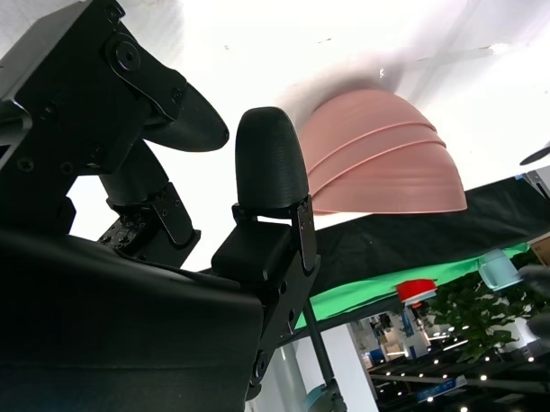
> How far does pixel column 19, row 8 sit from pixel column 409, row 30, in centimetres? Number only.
23.7
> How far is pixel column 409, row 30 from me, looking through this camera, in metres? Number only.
0.255
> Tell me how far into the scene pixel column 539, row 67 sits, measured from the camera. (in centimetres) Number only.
36.3
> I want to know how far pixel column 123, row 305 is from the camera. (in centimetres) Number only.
6.1
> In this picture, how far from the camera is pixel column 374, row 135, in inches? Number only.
10.6
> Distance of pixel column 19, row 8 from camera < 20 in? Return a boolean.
true
